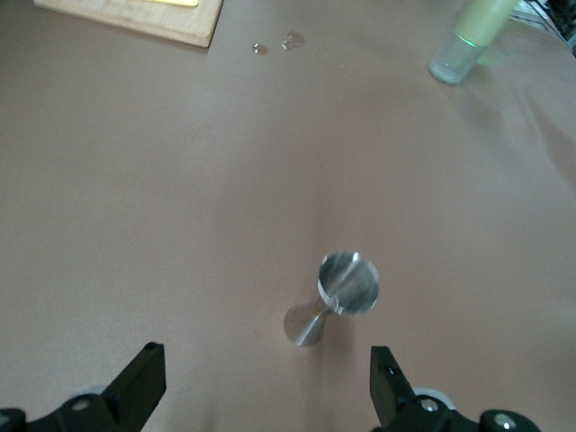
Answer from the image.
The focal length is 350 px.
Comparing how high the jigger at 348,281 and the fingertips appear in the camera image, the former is higher.
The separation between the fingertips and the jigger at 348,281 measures 13.5 centimeters.
